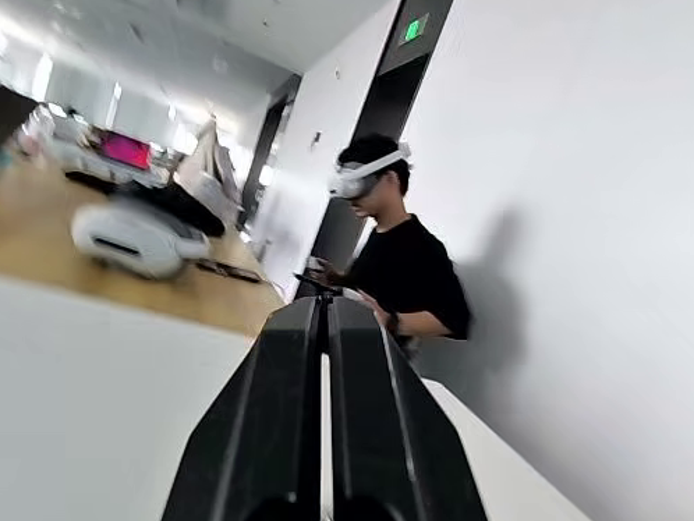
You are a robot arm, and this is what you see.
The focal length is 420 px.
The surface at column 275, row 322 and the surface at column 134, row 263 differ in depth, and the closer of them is the surface at column 275, row 322.
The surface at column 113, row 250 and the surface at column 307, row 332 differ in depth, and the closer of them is the surface at column 307, row 332.
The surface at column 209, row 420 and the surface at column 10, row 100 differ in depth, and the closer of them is the surface at column 209, row 420.
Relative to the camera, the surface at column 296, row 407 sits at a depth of 0.063m.
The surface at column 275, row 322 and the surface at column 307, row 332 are 0.007m apart.
